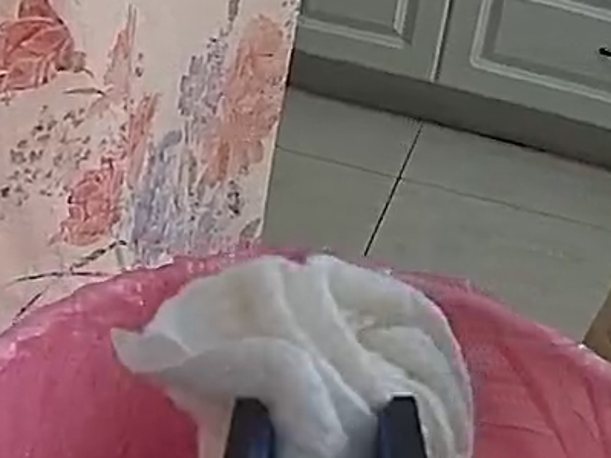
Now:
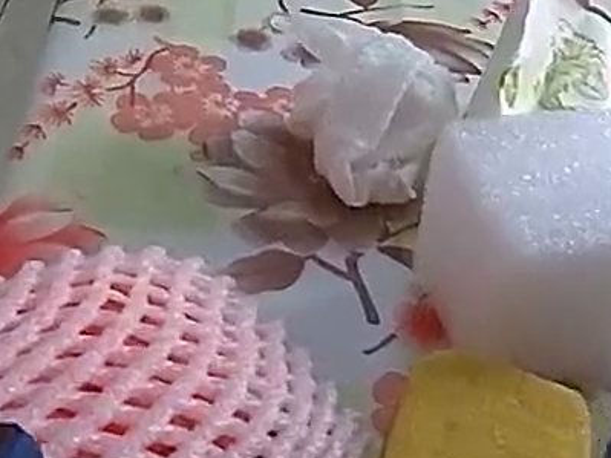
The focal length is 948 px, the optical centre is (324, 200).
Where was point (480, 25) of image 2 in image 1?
out of view
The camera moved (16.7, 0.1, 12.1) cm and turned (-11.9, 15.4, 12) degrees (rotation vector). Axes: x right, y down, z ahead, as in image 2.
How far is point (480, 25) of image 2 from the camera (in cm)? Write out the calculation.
Match in image 1: out of view, so can't triangulate
Depth by eye ≈ 41.1 cm
